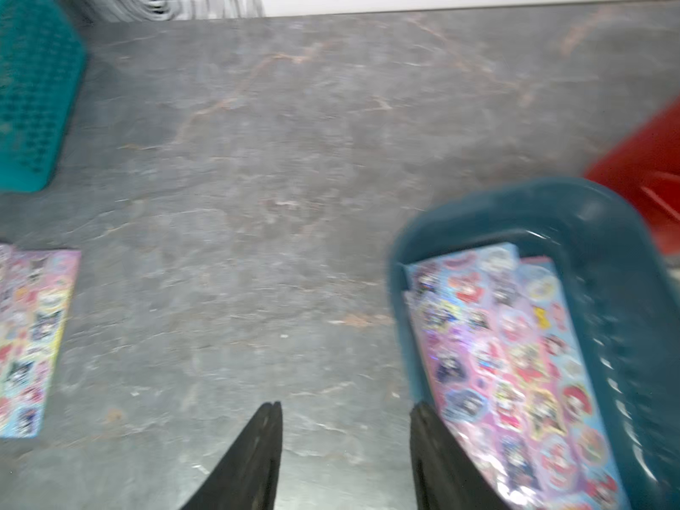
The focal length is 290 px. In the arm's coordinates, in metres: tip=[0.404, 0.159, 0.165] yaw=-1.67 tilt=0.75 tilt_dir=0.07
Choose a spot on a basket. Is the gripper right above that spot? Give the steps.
Basket: pixel (14, 86)
Going straight down, the gripper lands at: (373, 370)
Gap right in the image ≈ -0.351 m
Gap up in the image ≈ 0.246 m
Image right, in the arm's axes = (cos(yaw), sin(yaw)) = (cos(-1.67), sin(-1.67)) = (-0.099, -0.995)
Image up, in the arm's axes = (-sin(yaw), cos(yaw)) = (0.995, -0.099)
Move = gap right × image right + gap up × image up = -0.351 × (-0.099, -0.995) + 0.246 × (0.995, -0.099) = (0.280, 0.325) m
New position = tip + move = (0.404, 0.159) + (0.280, 0.325) = (0.684, 0.484) m
Length of the move = √(0.280² + 0.325²) = 0.429 m
Lined up (within 0.02 m)? 0.429 ≥ 0.02, so no
